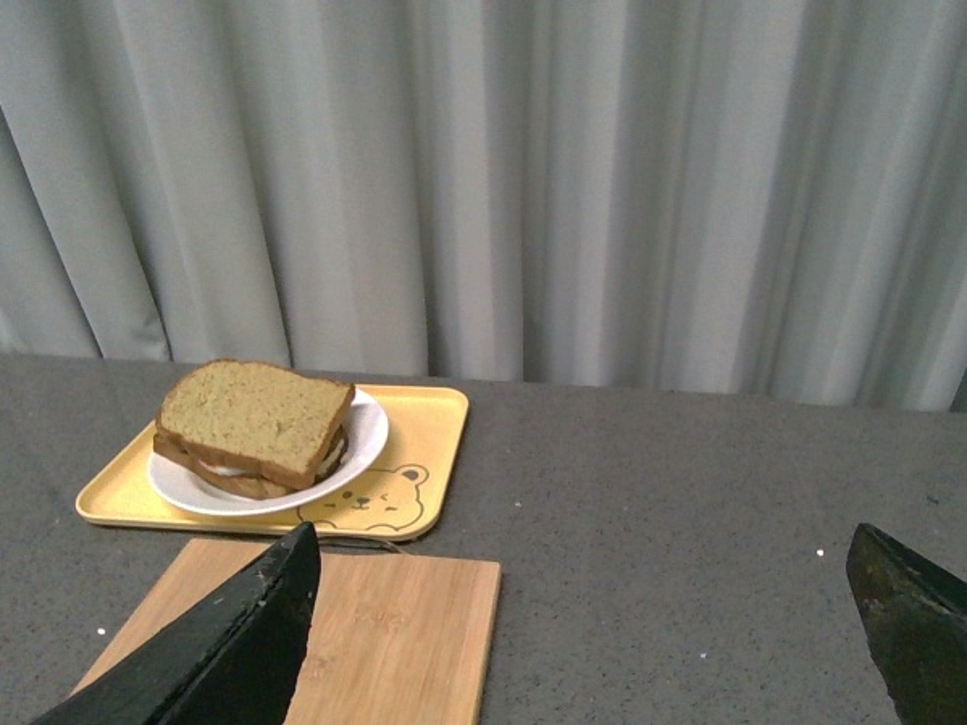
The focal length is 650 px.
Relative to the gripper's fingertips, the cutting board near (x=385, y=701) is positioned 8.3 cm left, 26.0 cm down and 15.0 cm forward.
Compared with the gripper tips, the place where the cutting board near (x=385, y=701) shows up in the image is lower.
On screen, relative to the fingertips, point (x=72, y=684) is lower.
